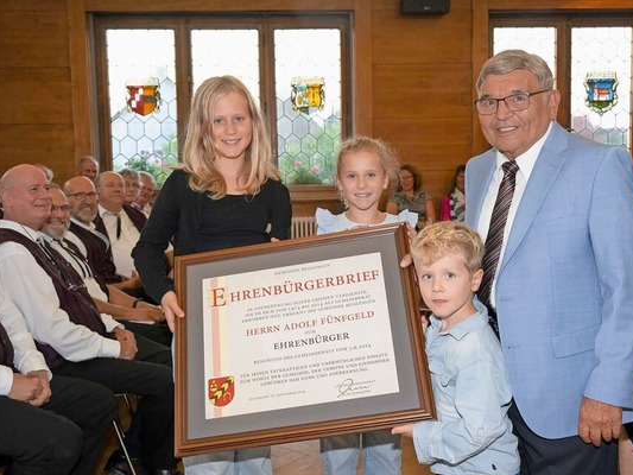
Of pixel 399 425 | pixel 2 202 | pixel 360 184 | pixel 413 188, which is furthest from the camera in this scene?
pixel 413 188

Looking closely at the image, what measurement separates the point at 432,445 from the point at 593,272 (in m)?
0.57

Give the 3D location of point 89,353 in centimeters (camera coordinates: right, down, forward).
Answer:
(-102, 52, 333)

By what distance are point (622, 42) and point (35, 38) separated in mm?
7108

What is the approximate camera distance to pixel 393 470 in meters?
2.44

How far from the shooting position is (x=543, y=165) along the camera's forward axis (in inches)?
70.3

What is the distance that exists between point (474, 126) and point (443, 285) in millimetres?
7310

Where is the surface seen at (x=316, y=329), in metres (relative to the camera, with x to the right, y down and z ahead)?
(0.00, 0.24, 1.88)

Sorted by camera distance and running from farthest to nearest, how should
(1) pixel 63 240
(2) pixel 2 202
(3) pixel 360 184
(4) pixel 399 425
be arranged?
(1) pixel 63 240, (2) pixel 2 202, (3) pixel 360 184, (4) pixel 399 425

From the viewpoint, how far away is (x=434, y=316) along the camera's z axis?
2.00 meters

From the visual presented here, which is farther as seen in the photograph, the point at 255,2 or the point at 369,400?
the point at 255,2

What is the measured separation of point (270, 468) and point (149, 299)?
3.03 meters

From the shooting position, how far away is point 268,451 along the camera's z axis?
90.6 inches

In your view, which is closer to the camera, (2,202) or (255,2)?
(2,202)

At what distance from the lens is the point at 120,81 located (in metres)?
8.77

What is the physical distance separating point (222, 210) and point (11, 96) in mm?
7221

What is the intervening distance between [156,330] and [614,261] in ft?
10.3

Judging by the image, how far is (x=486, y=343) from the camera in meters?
1.74

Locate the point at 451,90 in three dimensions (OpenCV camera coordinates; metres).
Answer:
(1.62, -1.75, 8.73)

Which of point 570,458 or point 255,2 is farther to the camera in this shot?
point 255,2

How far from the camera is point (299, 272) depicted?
1952mm

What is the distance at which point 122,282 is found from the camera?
200 inches

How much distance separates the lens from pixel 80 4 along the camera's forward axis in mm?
8384
